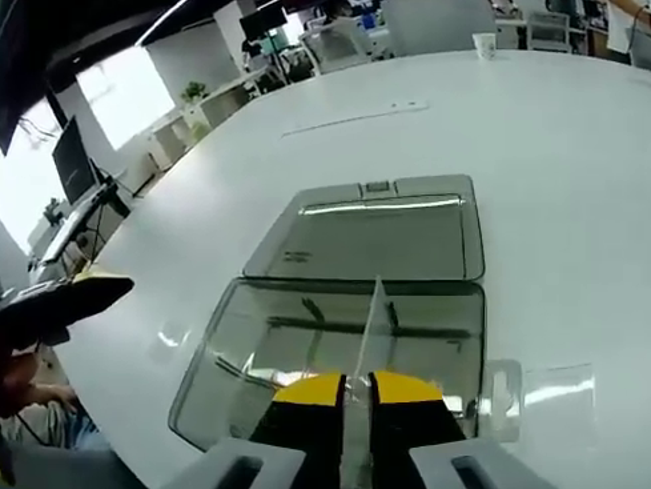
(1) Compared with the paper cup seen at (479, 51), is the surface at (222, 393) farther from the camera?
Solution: no
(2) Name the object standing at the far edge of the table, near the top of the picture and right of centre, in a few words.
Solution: A white paper cup
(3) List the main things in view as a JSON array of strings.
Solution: ["gripper fingers", "transparent plastic case", "clear divider", "white table", "cup", "office chairs", "monitor", "potted plant", "windows", "person"]
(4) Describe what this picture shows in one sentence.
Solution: A gripper with black and yellow fingertips holds a thin clear divider over an open, transparent grey plastic case on a white table in an office.
